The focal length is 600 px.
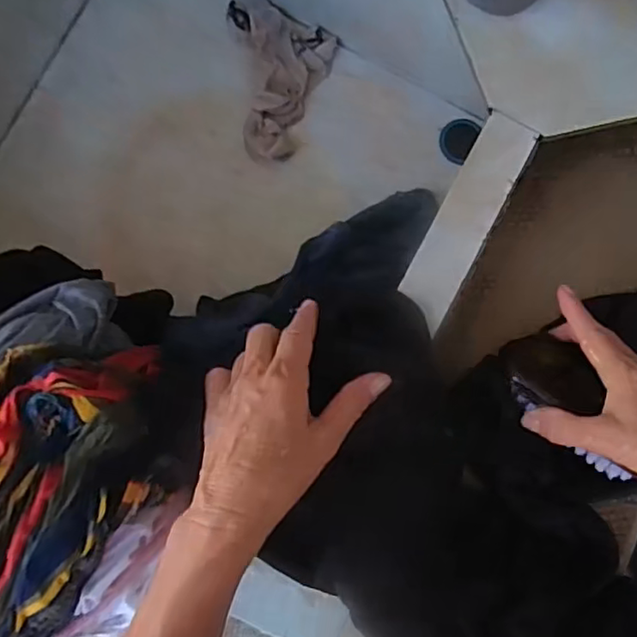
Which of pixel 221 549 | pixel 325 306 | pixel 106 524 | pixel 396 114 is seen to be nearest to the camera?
pixel 221 549

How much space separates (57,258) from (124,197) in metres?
0.18

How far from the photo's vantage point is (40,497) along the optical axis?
14.09 inches

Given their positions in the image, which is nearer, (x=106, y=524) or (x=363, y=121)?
(x=106, y=524)

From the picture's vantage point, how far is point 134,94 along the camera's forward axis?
2.235 feet

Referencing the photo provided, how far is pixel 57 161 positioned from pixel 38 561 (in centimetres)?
45.9

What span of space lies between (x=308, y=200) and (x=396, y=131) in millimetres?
112

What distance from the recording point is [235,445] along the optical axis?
336 mm

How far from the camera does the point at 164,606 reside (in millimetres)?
296

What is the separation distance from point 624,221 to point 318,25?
14.61 inches

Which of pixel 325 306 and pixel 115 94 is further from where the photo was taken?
pixel 115 94

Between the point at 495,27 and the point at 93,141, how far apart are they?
42.5cm

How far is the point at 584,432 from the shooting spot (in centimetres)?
35.0

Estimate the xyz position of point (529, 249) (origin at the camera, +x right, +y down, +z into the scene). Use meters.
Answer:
(0.170, -0.054, 0.466)

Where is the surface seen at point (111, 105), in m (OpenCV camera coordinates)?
(-0.196, -0.207, 0.683)

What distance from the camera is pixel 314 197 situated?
25.44 inches

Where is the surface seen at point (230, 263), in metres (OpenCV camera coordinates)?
(-0.080, -0.050, 0.637)

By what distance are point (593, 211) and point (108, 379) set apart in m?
0.38

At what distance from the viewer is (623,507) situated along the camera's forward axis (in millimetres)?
412

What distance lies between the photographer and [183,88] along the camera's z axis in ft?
2.22

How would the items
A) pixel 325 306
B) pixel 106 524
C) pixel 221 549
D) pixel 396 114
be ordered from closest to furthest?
pixel 221 549 → pixel 106 524 → pixel 325 306 → pixel 396 114

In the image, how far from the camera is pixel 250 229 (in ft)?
2.13

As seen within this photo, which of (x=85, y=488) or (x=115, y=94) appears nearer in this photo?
(x=85, y=488)
